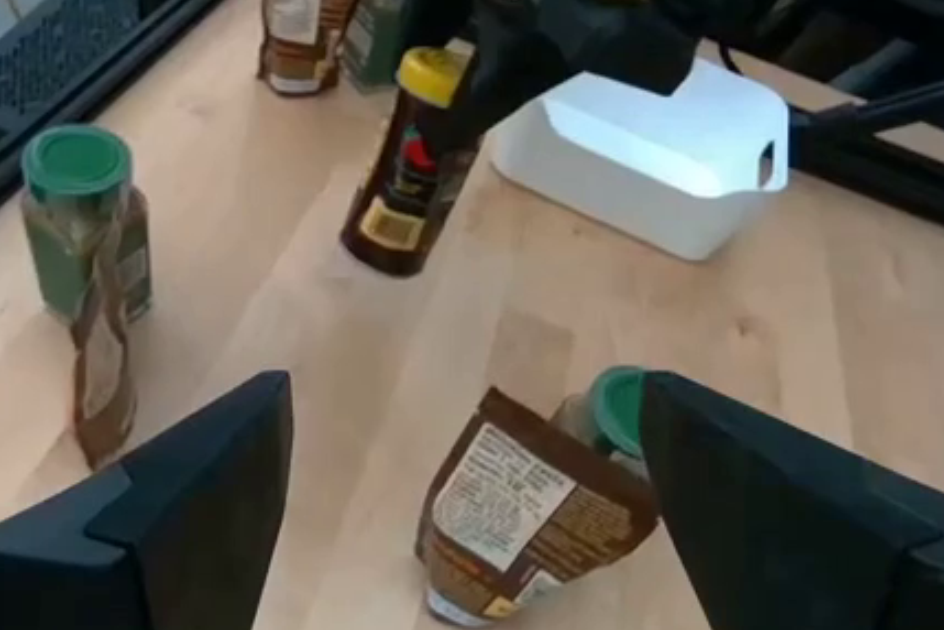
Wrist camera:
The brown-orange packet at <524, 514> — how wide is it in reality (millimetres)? around 70 millimetres
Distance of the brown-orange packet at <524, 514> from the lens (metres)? around 0.277 metres
